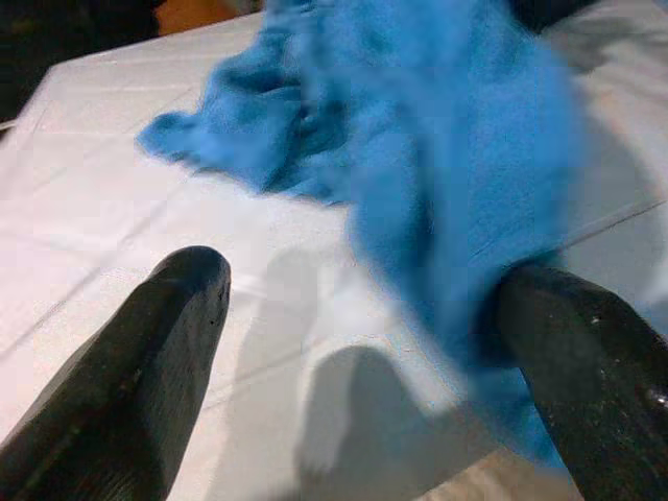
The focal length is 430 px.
[request] How far from the camera would you say the point at <262, 85> is? Measure in mm. Number only.
[reply] 245
[request] What depth does the camera see the point at <310, 99> at? Measure in mm. Number only.
[reply] 224
[request] Give me the depth of the point at <503, 224>. Measure in mm. Number only.
[reply] 106
[request] The point at <316, 378> or the point at <308, 257>: which one is nearer the camera?
[reply] point at <316, 378>
